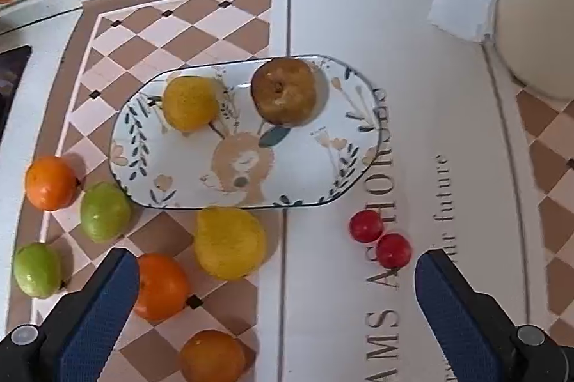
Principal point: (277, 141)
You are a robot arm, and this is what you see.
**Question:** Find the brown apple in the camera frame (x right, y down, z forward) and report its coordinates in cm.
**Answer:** (0.7, -4.8, 34.4)

